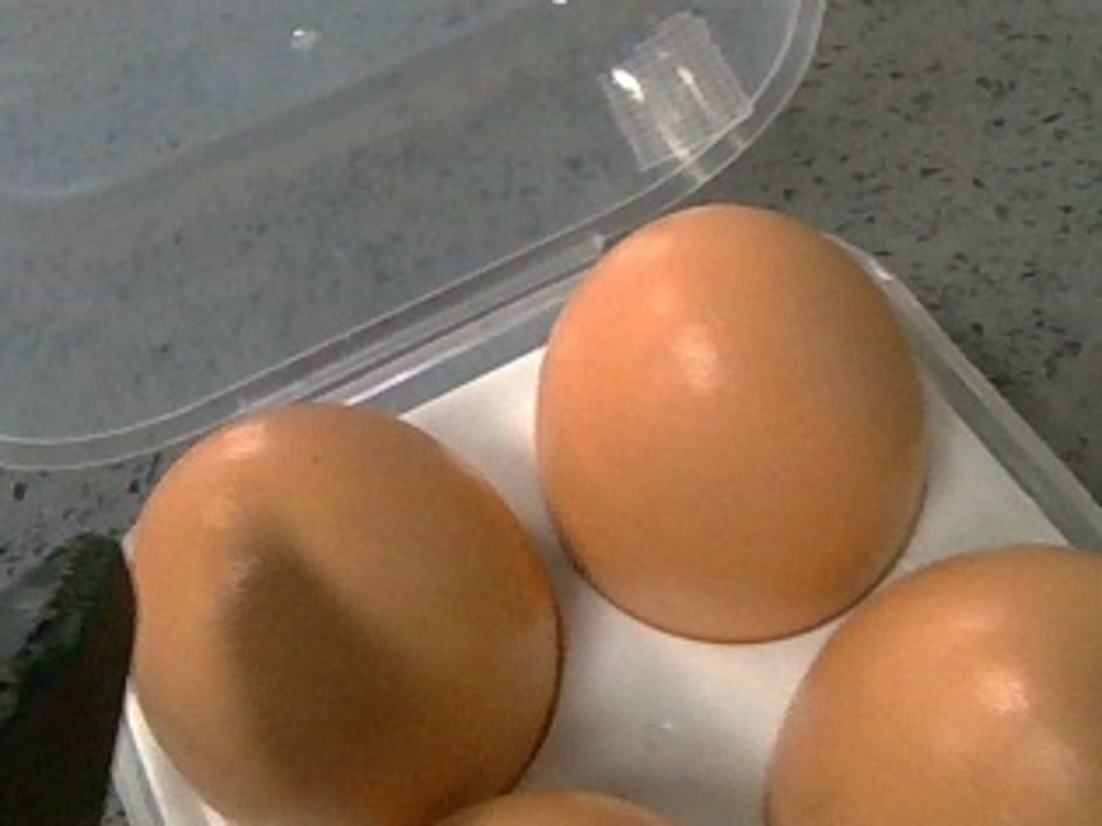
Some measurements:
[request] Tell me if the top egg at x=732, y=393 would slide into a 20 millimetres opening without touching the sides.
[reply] Nope
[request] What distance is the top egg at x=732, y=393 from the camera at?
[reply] Approximately 130 millimetres.
